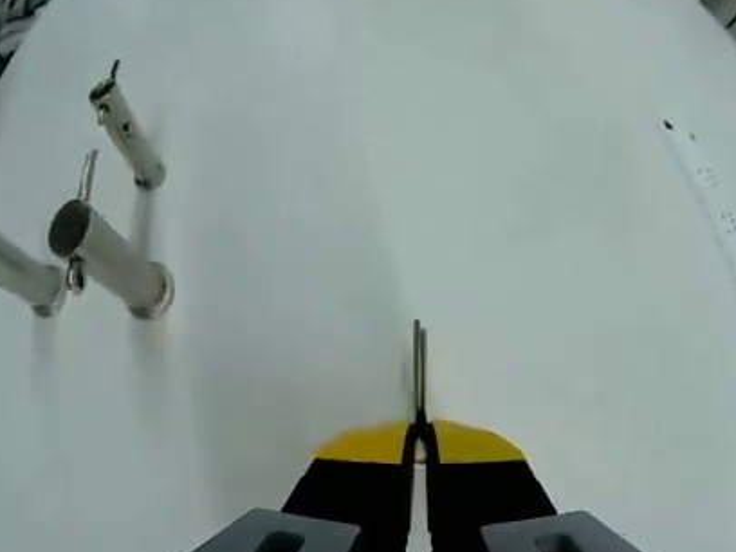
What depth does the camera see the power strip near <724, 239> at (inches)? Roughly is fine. Roughly 8 inches.
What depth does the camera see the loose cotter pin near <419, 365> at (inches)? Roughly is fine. Roughly 6 inches.
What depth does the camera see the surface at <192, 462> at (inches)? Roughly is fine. Roughly 5 inches.
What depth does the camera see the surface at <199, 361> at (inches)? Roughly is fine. Roughly 6 inches.
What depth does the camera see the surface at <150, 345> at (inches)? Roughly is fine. Roughly 6 inches.
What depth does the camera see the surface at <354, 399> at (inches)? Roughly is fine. Roughly 6 inches.
